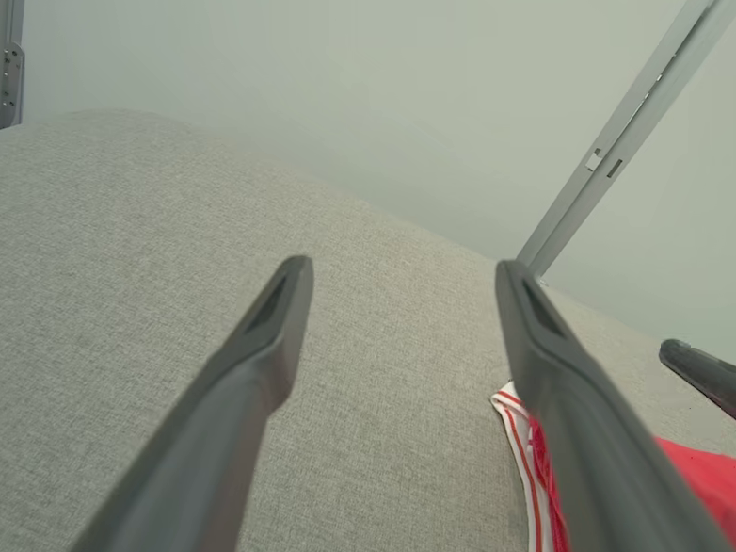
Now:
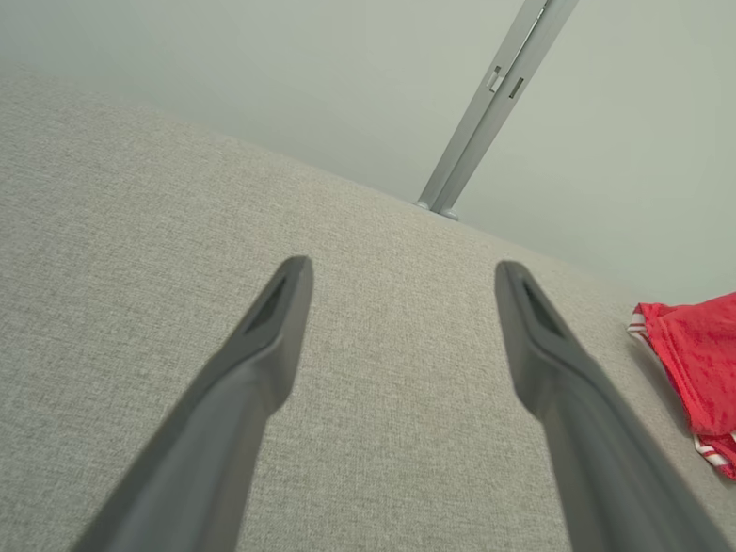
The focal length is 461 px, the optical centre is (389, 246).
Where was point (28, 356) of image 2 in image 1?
hidden
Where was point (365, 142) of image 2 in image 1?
[466, 208]
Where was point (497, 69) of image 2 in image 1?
[597, 150]
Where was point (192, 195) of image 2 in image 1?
[342, 248]
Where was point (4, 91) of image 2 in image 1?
[203, 154]
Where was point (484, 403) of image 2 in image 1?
hidden
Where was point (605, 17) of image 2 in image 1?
[708, 107]
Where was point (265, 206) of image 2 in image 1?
[396, 262]
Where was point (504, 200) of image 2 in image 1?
[596, 272]
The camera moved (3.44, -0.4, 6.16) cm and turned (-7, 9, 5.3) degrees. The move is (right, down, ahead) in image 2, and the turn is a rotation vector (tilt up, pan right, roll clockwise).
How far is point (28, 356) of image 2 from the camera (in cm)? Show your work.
In image 1: hidden, so can't triangulate
Depth by eye ≈ 19.3 cm
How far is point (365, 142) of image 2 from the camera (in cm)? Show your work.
In image 1: (466, 208)
Lens distortion: small
With the camera's turn undone = (466, 208) rotated by (7, -9, -5.3) degrees = (387, 148)
Shift in x = 387 - 365 = 22 px
Pixels from centre = 387 - 389 = -2 px
Depth = (focal length * move right - pixels from centre * move ahead) / shift = (461 * 3.44 - (-2) * 6.16) / 22 = (1585.84 - (-12.32)) / 22 = 1598.16 / 22 = 72.6 cm
